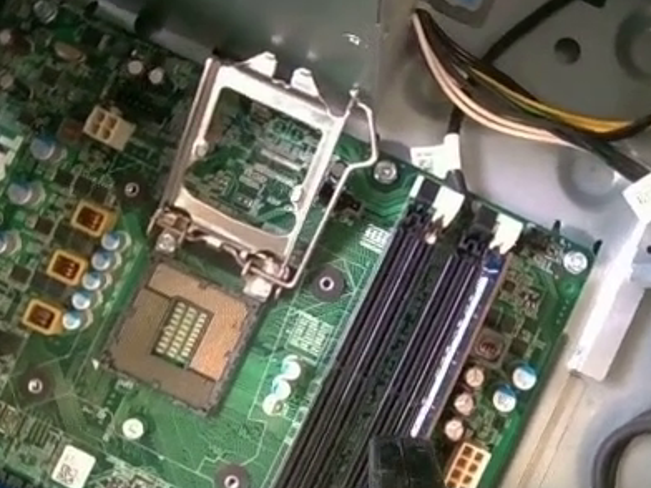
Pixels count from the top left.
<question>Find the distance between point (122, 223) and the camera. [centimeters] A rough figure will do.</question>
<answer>23 centimeters</answer>
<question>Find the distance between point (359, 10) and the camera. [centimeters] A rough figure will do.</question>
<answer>14 centimeters</answer>
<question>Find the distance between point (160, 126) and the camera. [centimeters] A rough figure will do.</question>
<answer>23 centimeters</answer>
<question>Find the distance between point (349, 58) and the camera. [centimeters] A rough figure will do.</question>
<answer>18 centimeters</answer>
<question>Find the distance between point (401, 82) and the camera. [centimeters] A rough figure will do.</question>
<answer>24 centimeters</answer>
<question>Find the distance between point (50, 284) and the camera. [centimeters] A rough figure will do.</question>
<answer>23 centimeters</answer>
